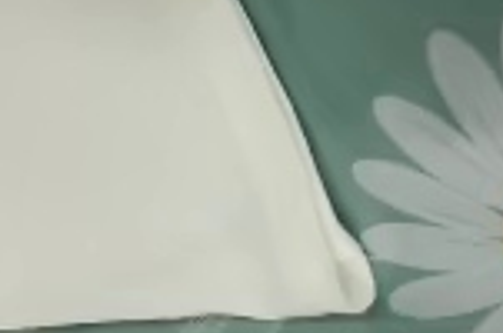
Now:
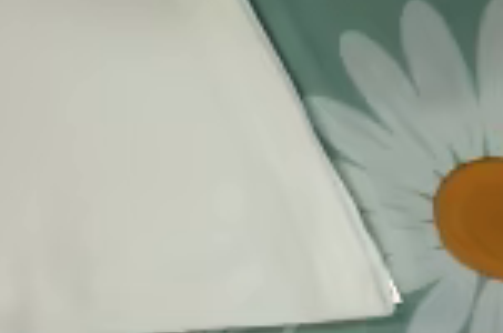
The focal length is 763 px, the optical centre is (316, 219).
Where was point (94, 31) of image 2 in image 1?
[149, 11]
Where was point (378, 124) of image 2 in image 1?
[459, 134]
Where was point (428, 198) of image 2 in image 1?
out of view
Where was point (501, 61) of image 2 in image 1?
out of view
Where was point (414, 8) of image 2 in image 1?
out of view
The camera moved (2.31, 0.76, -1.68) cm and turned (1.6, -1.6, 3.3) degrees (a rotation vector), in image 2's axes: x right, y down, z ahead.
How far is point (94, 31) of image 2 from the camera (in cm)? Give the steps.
Same point in image 1: (149, 11)
Lens distortion: small
With the camera's turn undone = (149, 11) rotated by (-1.6, 1.6, -3.3) degrees = (161, 44)
Shift in x = 161 − 94 = 67 px
Pixels from centre = 161 − 316 = -155 px
Depth = (focal length × move right − pixels from centre × move ahead) ÷ shift = (763 × 2.31 − (-155) × (-1.68)) ÷ 67 = (1762.53 − 260.4) ÷ 67 = 1502.13 ÷ 67 = 22.4 cm
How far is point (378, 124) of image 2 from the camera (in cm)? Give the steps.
Same point in image 1: (459, 134)
Lens distortion: small
With the camera's turn undone = (459, 134) rotated by (-1.6, 1.6, -3.3) degrees = (476, 146)
Shift in x = 476 − 378 = 98 px
Pixels from centre = 476 − 316 = 160 px
Depth = (focal length × move right − pixels from centre × move ahead) ÷ shift = (763 × 2.31 − 160 × (-1.68)) ÷ 98 = (1762.53 − (-268.8)) ÷ 98 = 2031.33 ÷ 98 = 20.7 cm
